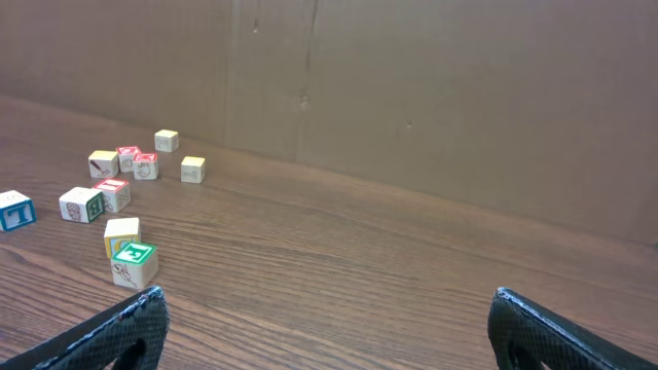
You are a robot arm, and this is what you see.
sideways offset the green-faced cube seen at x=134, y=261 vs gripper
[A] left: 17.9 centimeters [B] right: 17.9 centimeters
[A]
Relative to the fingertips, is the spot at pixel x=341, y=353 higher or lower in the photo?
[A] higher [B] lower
[B]
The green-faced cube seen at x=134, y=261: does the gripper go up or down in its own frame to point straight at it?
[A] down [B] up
[A]
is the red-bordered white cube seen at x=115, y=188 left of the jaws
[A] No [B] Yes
[B]
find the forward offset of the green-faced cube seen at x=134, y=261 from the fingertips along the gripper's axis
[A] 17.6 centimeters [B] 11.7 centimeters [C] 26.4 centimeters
[A]
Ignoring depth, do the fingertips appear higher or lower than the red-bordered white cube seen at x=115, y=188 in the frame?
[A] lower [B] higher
[A]
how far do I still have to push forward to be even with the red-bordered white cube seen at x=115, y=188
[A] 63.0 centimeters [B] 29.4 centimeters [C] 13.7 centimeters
[B]
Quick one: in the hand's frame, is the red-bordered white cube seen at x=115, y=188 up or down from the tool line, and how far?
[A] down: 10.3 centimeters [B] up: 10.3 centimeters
[A]
